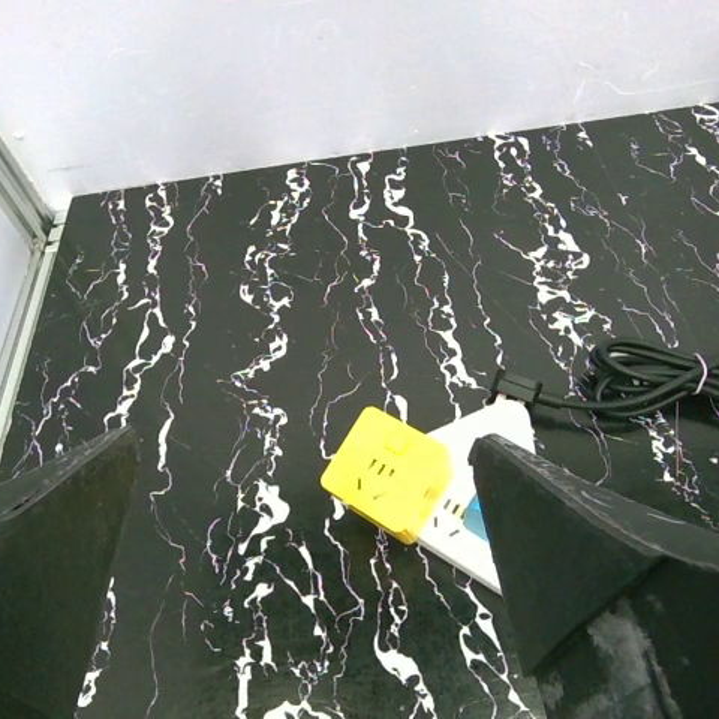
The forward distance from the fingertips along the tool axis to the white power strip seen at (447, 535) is 0.08 m.
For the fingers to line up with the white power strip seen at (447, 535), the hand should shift 0.09 m to the right.
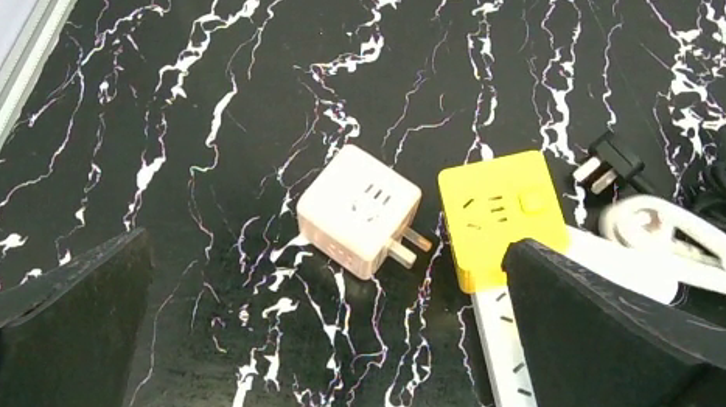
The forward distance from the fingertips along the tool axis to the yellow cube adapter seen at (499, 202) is 0.12 m.
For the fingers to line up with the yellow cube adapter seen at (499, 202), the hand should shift 0.09 m to the right.
